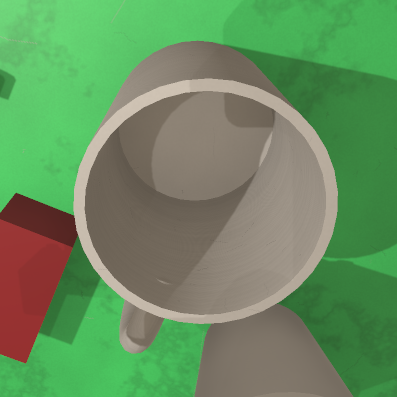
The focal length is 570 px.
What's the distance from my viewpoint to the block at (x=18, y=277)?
0.231 meters

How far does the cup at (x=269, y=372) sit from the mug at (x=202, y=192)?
0.080 meters

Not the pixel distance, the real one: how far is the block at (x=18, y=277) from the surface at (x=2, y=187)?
0.043 meters

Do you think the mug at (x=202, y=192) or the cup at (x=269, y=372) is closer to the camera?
the cup

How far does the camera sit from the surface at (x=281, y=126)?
0.214 meters

